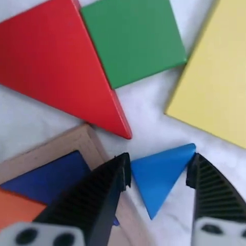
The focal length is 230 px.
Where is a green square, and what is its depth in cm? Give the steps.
Pixel: (131, 41)
Edges: (95, 48), (175, 19)
Apparent size = √((175 − 95)² + (48 − 19)²) = 85 px
Real size ≈ 3.2 cm
Depth = focal length × real size / apparent size = 230 × 3.2 / 85 = 8.7 cm
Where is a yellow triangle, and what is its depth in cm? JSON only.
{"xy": [236, 87], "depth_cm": 9.2}
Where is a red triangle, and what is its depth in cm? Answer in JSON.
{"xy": [51, 67], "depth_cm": 9.1}
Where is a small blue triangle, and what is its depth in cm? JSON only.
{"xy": [156, 179], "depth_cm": 10.6}
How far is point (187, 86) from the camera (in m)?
0.093
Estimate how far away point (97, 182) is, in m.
0.091
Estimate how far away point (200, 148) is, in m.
0.111
